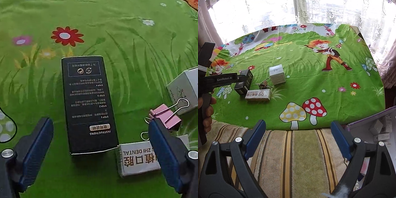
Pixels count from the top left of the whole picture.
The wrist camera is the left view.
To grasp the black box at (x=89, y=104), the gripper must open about 38 millimeters.
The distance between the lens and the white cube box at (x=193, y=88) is 158 millimeters.
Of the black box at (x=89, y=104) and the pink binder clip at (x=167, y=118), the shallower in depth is the black box.
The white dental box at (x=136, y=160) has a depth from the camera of 142 millimeters.
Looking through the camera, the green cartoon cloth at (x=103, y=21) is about 238 millimeters away.
